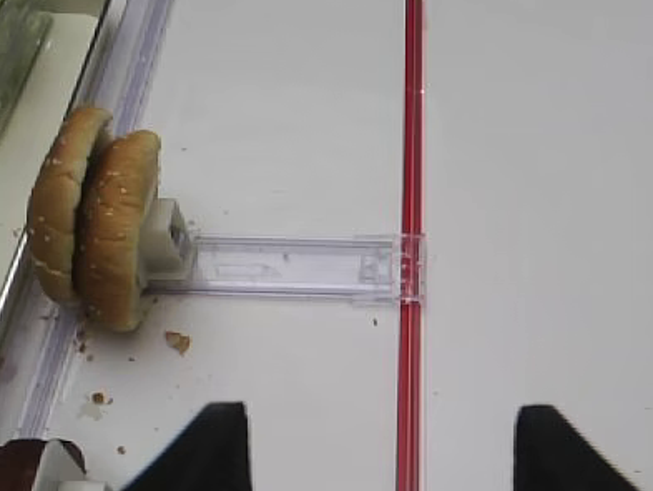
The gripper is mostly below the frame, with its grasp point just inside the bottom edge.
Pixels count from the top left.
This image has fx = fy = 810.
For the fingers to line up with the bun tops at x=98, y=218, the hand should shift 114 millimetres left.
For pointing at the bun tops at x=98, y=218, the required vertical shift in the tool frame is down.
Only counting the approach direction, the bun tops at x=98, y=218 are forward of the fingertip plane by 213 millimetres.
